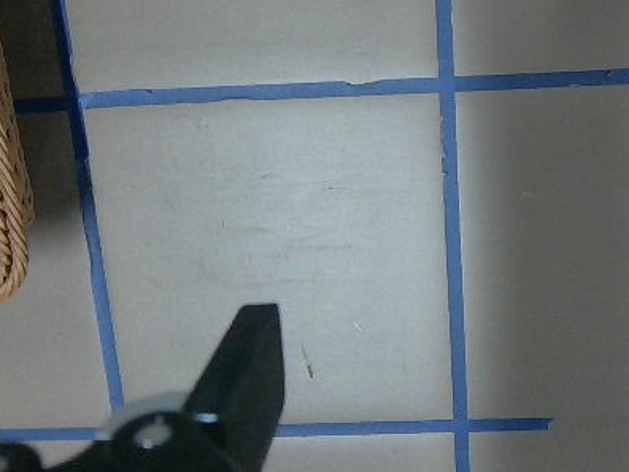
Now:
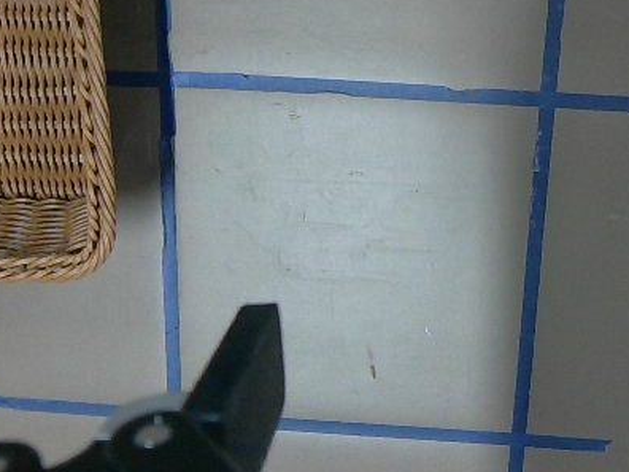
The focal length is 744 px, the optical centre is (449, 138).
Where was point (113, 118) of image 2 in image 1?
[27, 144]
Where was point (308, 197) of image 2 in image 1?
[225, 204]
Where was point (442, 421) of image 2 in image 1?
[383, 415]
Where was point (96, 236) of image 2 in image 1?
[8, 260]
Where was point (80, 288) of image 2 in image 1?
[14, 315]
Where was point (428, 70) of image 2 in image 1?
[325, 67]
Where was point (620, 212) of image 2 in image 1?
[531, 189]
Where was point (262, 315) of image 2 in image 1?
on the gripper
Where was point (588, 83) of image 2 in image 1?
[484, 64]
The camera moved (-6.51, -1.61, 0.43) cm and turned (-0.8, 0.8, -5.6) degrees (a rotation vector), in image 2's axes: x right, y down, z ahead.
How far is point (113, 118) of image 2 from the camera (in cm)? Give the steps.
Match in image 1: (27, 144)
Lens distortion: small
With the camera's turn undone = (27, 144) rotated by (0.8, -0.8, 5.6) degrees = (15, 92)
Parallax in x = 15 − 113 = -98 px
Pixels from centre = 15 − 449 = -434 px
Depth = (focal length × move right − pixels from centre × move ahead) / parallax = (744 × (-6.51) − (-434) × 0.43) / (-98) = (-4843.44 − (-186.62)) / (-98) = -4656.82 / (-98) = 47.5 cm
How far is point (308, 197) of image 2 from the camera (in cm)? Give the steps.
Match in image 1: (225, 204)
Lens distortion: small
With the camera's turn undone = (225, 204) rotated by (0.8, -0.8, 5.6) degrees = (209, 171)
Parallax in x = 209 − 308 = -99 px
Pixels from centre = 209 − 449 = -240 px
Depth = (focal length × move right − pixels from centre × move ahead) / parallax = (744 × (-6.51) − (-240) × 0.43) / (-99) = (-4843.44 − (-103.2)) / (-99) = -4740.24 / (-99) = 47.9 cm
